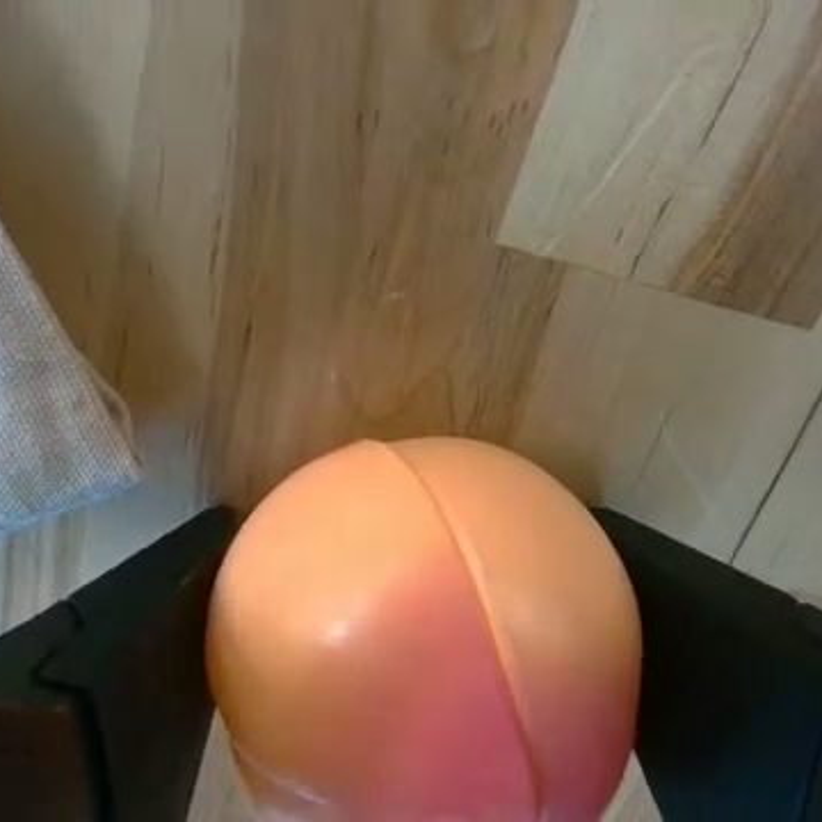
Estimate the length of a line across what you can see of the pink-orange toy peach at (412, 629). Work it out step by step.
True span ≈ 4.8 cm
Opposite edges: (206, 629), (640, 629)
Span in the image = 640 − 206 = 434 px
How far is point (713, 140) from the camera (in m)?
0.087
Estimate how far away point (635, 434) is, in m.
0.105
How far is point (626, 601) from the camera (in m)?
0.082
